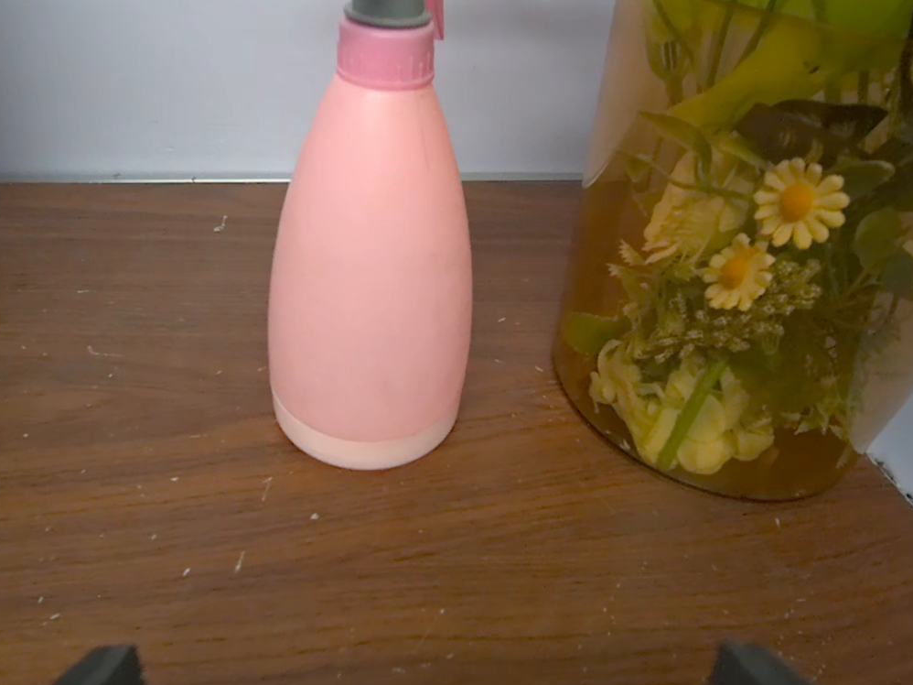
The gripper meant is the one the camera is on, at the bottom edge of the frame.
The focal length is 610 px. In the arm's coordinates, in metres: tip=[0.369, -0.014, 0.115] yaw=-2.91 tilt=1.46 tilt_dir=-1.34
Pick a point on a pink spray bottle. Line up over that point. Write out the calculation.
Pink spray bottle: at (372, 257)
Spot straight below the gripper: below the image
Error right in the image ≈ -0.012 m
Error up in the image ≈ 0.132 m
Image right, in the arm's axes = (cos(yaw), sin(yaw)) = (cos(-2.91), sin(-2.91)) = (-0.973, -0.230)
Image up, in the arm's axes = (-sin(yaw), cos(yaw)) = (0.230, -0.973)
Move = error right · image right + error up · image up = -0.012 · (-0.973, -0.230) + 0.132 · (0.230, -0.973) = (0.042, -0.126) m
Goal = tip + move = (0.369, -0.014) + (0.042, -0.126) = (0.411, -0.140) m
Distance to move = √(0.042² + (-0.126)²) = 0.133 m
Lined up before moving (within 0.02 m)? 0.133 ≥ 0.02, so no
